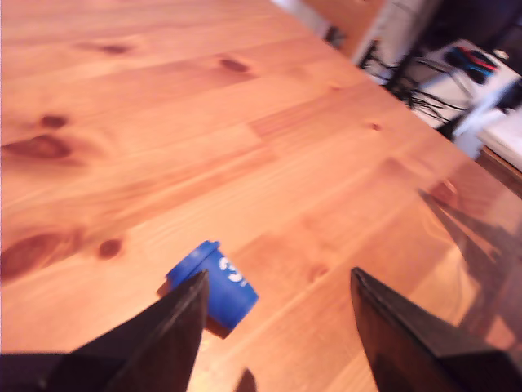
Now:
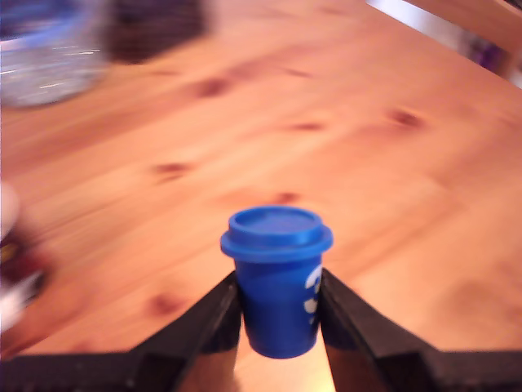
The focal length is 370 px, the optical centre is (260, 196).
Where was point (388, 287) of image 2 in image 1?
[166, 238]
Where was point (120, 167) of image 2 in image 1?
out of view
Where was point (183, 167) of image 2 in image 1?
out of view
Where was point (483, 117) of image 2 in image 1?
[311, 78]
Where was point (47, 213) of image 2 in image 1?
out of view
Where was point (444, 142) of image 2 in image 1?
[267, 94]
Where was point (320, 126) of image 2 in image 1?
[126, 52]
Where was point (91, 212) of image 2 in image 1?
out of view
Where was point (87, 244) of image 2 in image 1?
out of view
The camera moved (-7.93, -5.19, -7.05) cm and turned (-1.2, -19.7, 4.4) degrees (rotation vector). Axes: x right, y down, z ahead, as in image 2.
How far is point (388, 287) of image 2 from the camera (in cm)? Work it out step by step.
Same point in image 1: (166, 238)
Lens distortion: small
Without the rotation = (166, 238) rotated by (1.2, 19.7, -4.4) degrees = (298, 231)
Parallax in x = 298 − 388 = -90 px
Pixels from centre = 298 − 260 = 38 px
Depth = (focal length × move right − pixels from centre × move ahead) / parallax = (370 × (-7.93) − 38 × (-7.05)) / (-90) = (-2934.1 − (-267.9)) / (-90) = -2666.2 / (-90) = 29.6 cm
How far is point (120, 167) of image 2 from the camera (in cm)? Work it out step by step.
Same point in image 1: out of view, so can't triangulate
Estimated depth ≈ 39.4 cm
